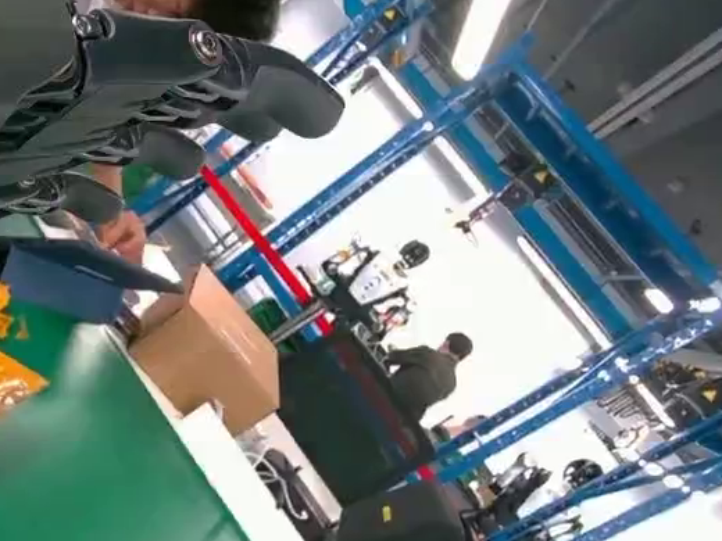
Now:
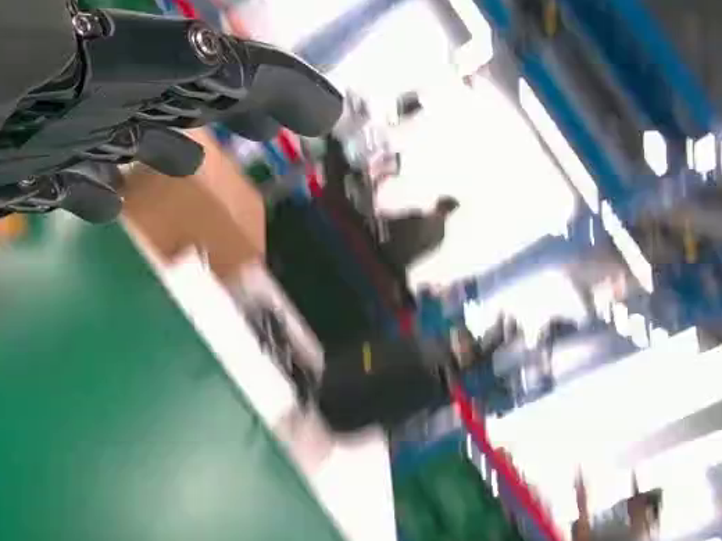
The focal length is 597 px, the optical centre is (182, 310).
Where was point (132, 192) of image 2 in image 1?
[148, 339]
